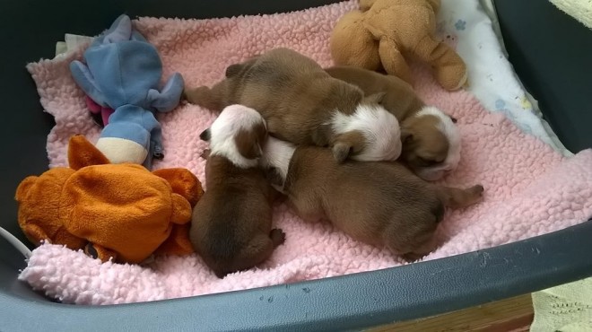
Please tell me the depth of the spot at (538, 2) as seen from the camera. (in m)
0.943
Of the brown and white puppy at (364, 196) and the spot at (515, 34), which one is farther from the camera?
spot at (515, 34)
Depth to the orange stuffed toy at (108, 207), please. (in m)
0.817
